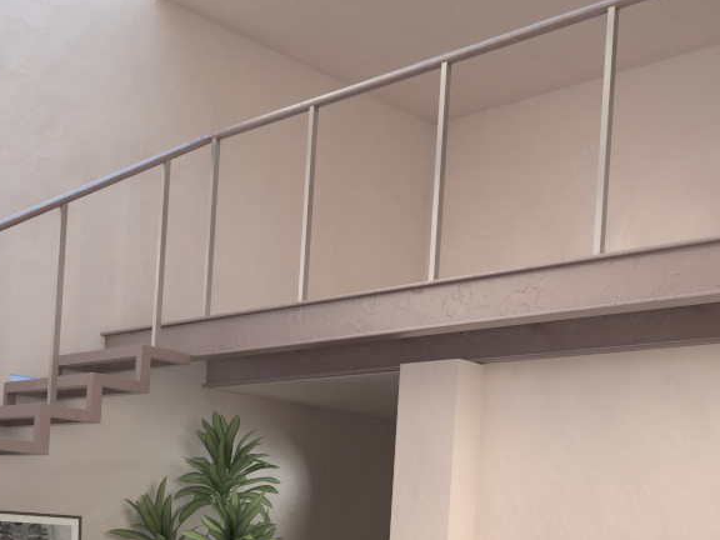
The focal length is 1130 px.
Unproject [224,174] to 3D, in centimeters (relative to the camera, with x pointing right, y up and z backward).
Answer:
(-83, 56, -759)

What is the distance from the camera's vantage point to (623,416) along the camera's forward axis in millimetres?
4882

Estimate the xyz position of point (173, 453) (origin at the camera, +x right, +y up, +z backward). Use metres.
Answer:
(-1.14, -1.11, -7.02)

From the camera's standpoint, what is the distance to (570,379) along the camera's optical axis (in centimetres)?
515

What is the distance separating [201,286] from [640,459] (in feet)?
11.3

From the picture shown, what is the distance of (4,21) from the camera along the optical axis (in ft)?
22.2

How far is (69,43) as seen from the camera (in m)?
7.02

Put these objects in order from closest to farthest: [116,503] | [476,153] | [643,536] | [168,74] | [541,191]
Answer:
[643,536], [116,503], [168,74], [541,191], [476,153]

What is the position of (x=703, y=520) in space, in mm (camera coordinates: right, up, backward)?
(1400, -992, -4458)

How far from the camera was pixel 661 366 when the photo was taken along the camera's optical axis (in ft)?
15.7

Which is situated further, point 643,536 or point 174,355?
point 174,355

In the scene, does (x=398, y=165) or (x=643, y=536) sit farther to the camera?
(x=398, y=165)

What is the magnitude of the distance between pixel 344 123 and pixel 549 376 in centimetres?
355

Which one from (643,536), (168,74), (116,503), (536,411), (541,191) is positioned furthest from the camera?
(541,191)

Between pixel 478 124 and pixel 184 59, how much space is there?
2177mm

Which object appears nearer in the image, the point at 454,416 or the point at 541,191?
the point at 454,416

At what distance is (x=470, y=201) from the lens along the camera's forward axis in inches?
334

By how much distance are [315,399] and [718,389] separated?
332cm

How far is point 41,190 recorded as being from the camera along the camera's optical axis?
6.75 m

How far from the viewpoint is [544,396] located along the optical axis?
5.24 meters

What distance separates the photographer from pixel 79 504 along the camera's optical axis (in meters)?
6.57

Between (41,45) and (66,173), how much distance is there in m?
0.67

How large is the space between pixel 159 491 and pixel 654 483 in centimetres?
320
